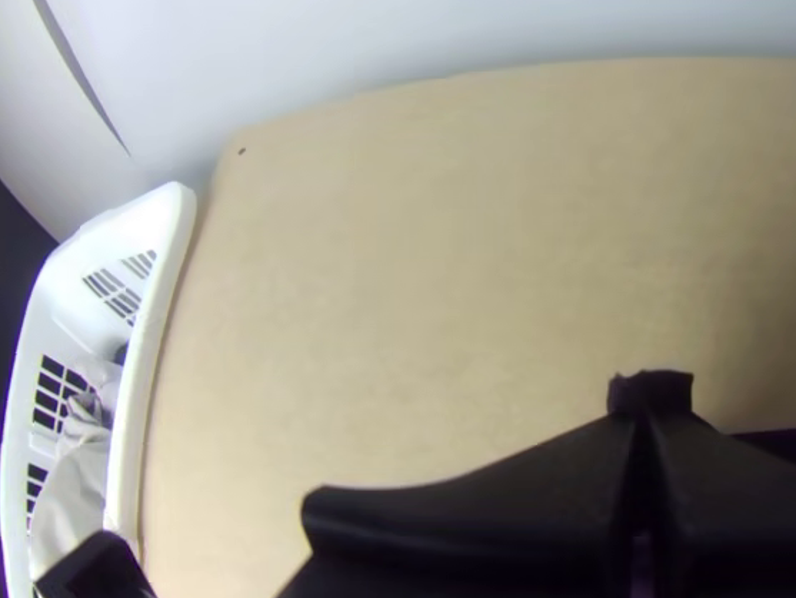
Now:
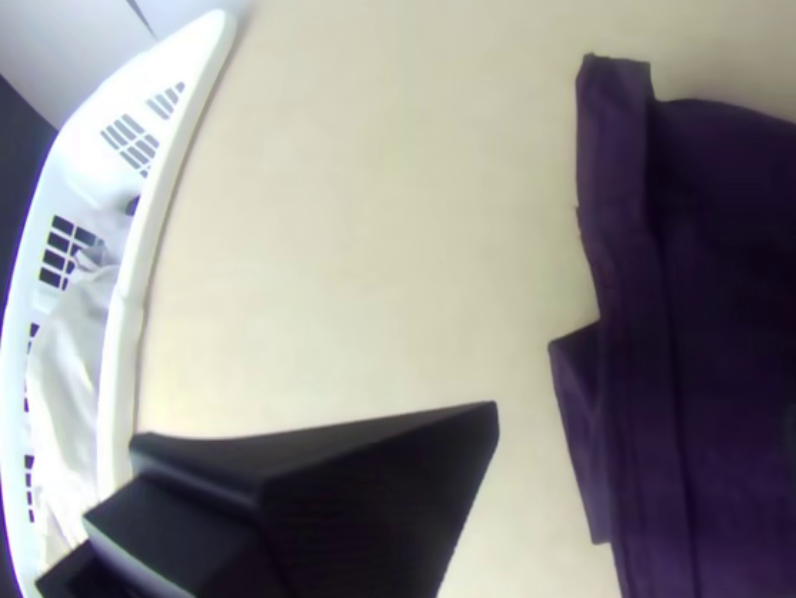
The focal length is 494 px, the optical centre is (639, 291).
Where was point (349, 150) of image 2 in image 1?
[323, 416]
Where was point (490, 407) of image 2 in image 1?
out of view
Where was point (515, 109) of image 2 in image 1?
[505, 379]
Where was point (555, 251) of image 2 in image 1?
hidden
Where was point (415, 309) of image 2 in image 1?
out of view
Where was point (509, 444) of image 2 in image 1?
out of view
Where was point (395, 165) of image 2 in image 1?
[376, 445]
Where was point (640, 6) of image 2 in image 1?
[643, 215]
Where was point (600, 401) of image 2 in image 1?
out of view
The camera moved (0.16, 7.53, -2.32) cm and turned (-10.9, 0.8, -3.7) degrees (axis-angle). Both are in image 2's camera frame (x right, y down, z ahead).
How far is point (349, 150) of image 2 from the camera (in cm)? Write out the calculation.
In image 1: (323, 416)
Lens distortion: too large to triangulate
Depth by eye ~ 19.3 cm
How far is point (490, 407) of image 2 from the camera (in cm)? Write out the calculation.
In image 1: out of view, so can't triangulate
Depth by eye ~ 10.9 cm
